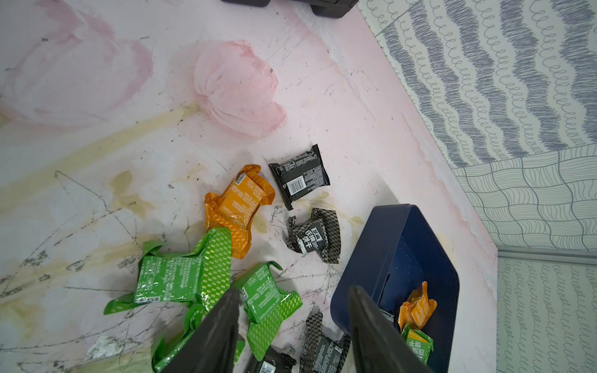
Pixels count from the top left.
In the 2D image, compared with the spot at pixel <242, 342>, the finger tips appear higher.
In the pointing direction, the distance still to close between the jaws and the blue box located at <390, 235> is 157 millimeters.
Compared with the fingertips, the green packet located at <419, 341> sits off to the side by 188 millimeters to the right.
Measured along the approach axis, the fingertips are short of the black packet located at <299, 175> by 164 millimeters.
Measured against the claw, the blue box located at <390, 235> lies right.
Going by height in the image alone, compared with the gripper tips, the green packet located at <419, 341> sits lower.
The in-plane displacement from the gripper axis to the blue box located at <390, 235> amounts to 130 millimeters to the right and 99 millimeters down.
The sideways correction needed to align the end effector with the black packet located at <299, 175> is 7 millimeters to the right.
